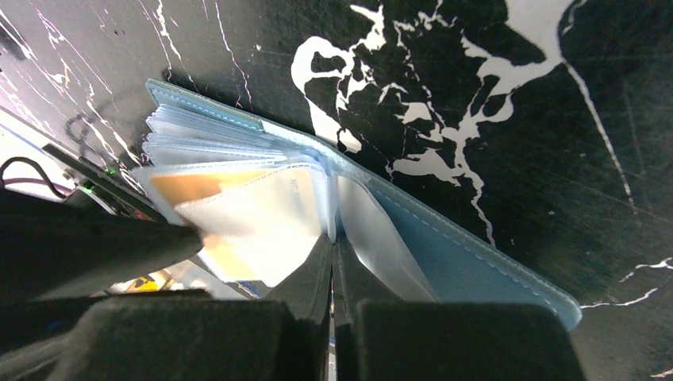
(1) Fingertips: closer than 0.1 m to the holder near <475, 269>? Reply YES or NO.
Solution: YES.
